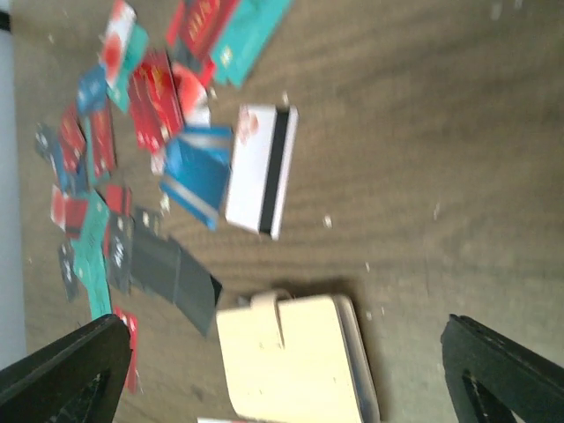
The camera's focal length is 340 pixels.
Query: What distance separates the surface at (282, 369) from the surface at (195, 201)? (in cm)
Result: 15.1
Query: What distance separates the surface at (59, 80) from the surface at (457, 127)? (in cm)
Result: 54.6
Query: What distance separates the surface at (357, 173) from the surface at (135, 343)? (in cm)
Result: 30.6
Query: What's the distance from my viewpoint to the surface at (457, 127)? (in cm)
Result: 16.0
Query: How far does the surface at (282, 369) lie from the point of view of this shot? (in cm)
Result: 20.7
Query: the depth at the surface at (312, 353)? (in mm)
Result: 193
